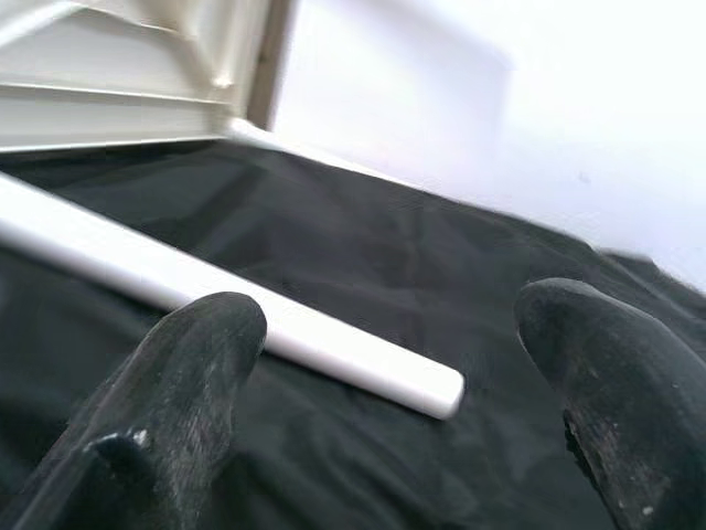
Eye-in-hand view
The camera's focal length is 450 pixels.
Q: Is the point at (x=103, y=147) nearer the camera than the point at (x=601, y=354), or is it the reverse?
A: the point at (x=601, y=354)
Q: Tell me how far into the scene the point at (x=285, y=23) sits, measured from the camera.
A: 0.705 meters
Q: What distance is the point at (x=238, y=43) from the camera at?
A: 0.661 meters
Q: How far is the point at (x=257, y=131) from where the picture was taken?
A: 0.701 meters
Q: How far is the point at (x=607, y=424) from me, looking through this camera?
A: 0.069 meters
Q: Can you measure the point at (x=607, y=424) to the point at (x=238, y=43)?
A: 0.714 meters
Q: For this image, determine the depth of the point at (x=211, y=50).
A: 0.597 meters
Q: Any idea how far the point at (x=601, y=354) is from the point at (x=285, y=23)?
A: 0.755 meters
